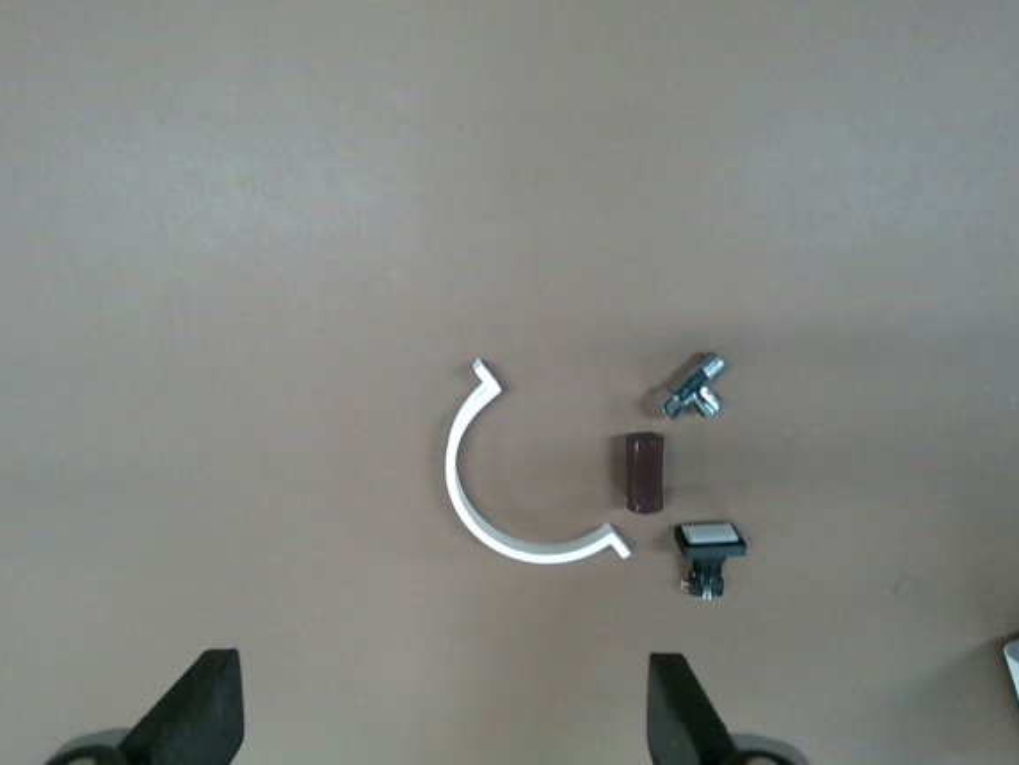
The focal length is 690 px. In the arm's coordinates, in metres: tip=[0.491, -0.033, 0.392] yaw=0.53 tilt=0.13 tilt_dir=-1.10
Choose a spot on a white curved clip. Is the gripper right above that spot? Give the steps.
White curved clip: at (530, 552)
Going straight down, the gripper lands at: (477, 404)
Gap right in the picture ≈ 0.041 m
Gap up in the picture ≈ -0.125 m
Picture right, in the arm's axes = (cos(yaw), sin(yaw)) = (cos(0.53), sin(0.53)) = (0.863, 0.506)
Picture up, in the arm's axes = (-sin(yaw), cos(yaw)) = (-0.506, 0.863)
Move = gap right × picture right + gap up × picture up = 0.041 × (0.863, 0.506) + (-0.125) × (-0.506, 0.863) = (0.099, -0.087) m
New position = tip + move = (0.491, -0.033) + (0.099, -0.087) = (0.590, -0.120) m
Length of the move = √(0.099² + (-0.087)²) = 0.132 m
Lined up (within 0.02 m)? 0.132 ≥ 0.02, so no
